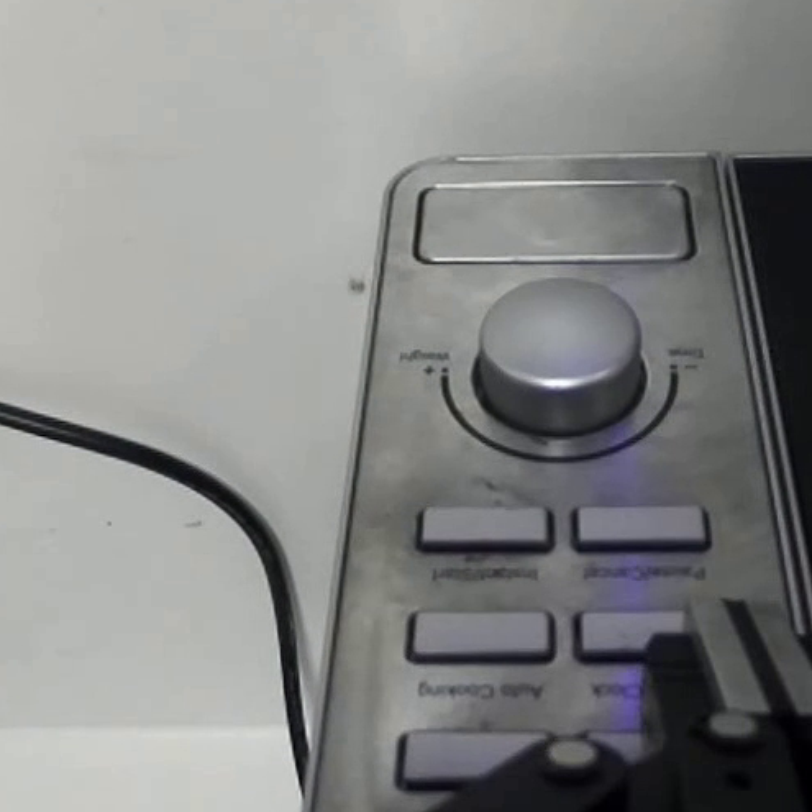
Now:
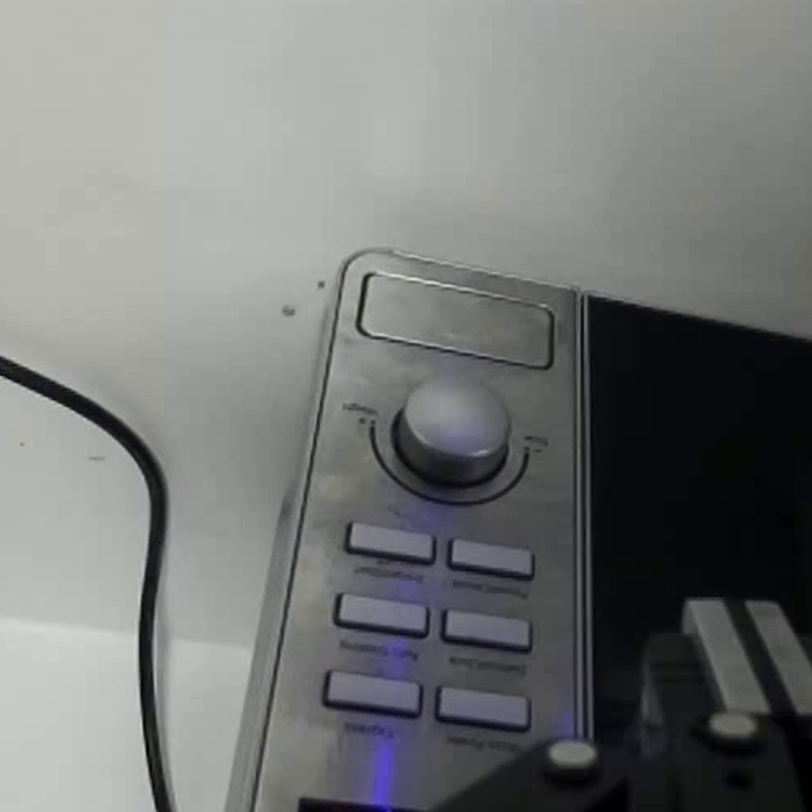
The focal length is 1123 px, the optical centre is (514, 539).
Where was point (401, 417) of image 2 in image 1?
[482, 355]
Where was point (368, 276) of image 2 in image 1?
[423, 192]
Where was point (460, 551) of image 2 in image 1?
[591, 524]
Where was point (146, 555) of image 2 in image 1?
[277, 626]
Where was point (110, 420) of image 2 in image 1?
[187, 470]
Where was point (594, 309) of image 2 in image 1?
[744, 173]
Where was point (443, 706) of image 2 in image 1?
hidden
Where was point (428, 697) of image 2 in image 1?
hidden
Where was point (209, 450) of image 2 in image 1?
[313, 489]
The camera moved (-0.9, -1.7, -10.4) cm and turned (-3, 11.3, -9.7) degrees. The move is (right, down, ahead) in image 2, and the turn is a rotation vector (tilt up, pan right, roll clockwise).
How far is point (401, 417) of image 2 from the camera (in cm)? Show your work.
In image 1: (482, 355)
Lens distortion: small
Without the rotation = (482, 355) rotated by (3, -11.3, 9.7) degrees = (294, 267)
Shift in y = 267 − 417 = -150 px
Pixels from centre = 267 − 539 = -272 px
Depth = (focal length × move down − pixels from centre × move ahead) ÷ shift = (1123 × (-1.7) − (-272) × (-10.4)) ÷ (-150) = (-1909.1 − 2828.8) ÷ (-150) = -4737.9 ÷ (-150) = 31.6 cm
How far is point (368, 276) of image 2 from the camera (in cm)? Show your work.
In image 1: (423, 192)
Lens distortion: small
Without the rotation = (423, 192) rotated by (3, -11.3, 9.7) degrees = (260, 84)
Shift in y = 84 − 276 = -192 px
Pixels from centre = 84 − 539 = -455 px
Depth = (focal length × move down − pixels from centre × move ahead) ÷ shift = (1123 × (-1.7) − (-455) × (-10.4)) ÷ (-192) = (-1909.1 − 4732) ÷ (-192) = -6641.1 ÷ (-192) = 34.6 cm
